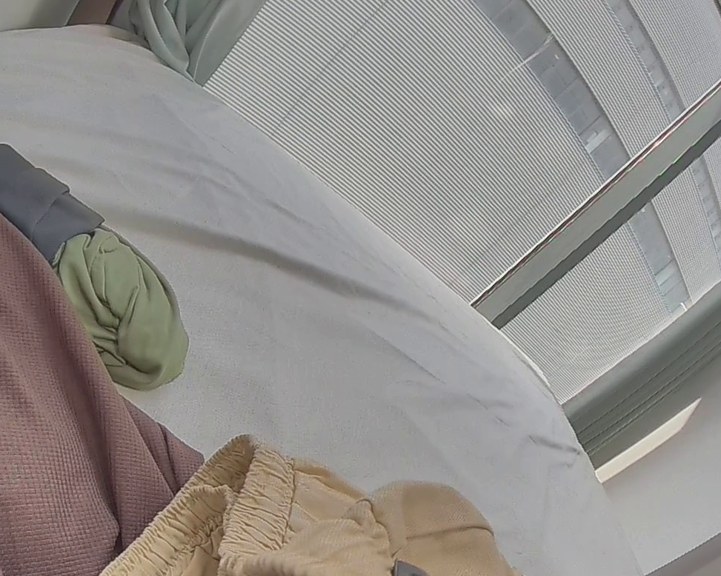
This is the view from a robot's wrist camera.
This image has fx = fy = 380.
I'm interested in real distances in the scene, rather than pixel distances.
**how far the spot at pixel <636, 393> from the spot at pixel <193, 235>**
~2066mm.

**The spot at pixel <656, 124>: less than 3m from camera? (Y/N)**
Y.

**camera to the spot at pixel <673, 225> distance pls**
~1337mm.

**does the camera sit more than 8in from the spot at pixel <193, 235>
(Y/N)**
Y.

